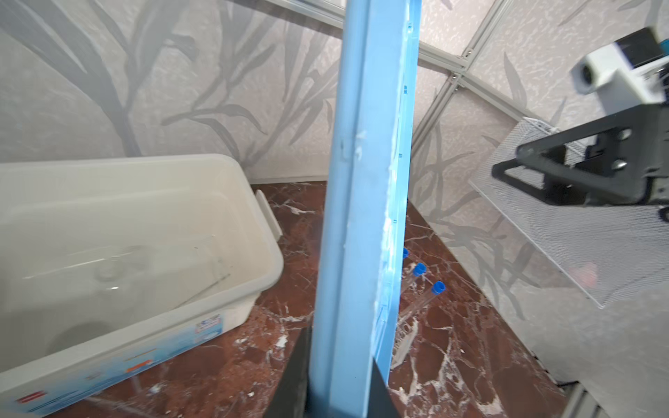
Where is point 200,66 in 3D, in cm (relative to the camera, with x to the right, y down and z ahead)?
(-24.5, -24.5, 43.1)

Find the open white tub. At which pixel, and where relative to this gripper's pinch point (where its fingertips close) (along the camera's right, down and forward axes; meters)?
(119, 163), offset (-0.285, -0.107, 0.219)

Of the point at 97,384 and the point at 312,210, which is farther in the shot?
the point at 312,210

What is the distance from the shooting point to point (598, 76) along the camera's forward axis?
0.223m

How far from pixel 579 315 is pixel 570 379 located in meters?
0.162

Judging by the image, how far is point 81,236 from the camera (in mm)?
348

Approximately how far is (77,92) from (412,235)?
2.543 feet

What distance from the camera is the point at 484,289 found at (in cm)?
72.0

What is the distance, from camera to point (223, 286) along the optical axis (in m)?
0.425

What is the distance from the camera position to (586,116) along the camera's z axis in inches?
20.35

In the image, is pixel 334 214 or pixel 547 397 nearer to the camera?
pixel 334 214

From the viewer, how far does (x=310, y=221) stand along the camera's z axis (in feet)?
1.975

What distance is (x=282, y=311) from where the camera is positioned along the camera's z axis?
433 millimetres

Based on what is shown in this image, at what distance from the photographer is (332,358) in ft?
0.200

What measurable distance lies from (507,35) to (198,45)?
29.43 inches

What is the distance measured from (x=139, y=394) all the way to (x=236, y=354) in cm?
11.9

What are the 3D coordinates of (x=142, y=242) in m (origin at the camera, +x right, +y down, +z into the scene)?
(-0.333, 0.056, 0.408)

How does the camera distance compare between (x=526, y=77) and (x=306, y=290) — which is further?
(x=526, y=77)
